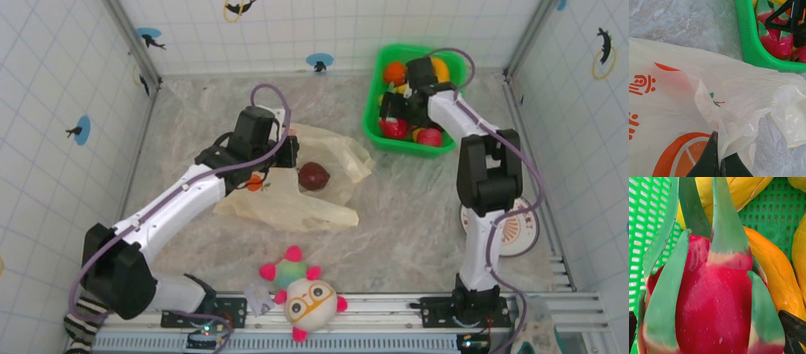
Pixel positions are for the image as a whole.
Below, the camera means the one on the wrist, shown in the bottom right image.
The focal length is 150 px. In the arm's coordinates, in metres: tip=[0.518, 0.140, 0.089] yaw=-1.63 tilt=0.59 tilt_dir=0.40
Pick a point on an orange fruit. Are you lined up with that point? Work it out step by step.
Orange fruit: pixel (775, 276)
Spot straight below the gripper: (706, 318)
Error right in the image ≈ 0.050 m
Error up in the image ≈ 0.026 m
Image right, in the arm's axes = (cos(yaw), sin(yaw)) = (cos(-1.63), sin(-1.63)) = (-0.059, -0.998)
Image up, in the arm's axes = (-sin(yaw), cos(yaw)) = (0.998, -0.059)
Move = error right * image right + error up * image up = 0.050 * (-0.059, -0.998) + 0.026 * (0.998, -0.059) = (0.023, -0.051) m
New position = tip + move = (0.518, 0.140) + (0.023, -0.051) = (0.541, 0.089) m
Distance to move = sqrt(0.023^2 + (-0.051)^2) = 0.056 m
Lined up (within 0.02 m)? 0.056 >= 0.02, so no
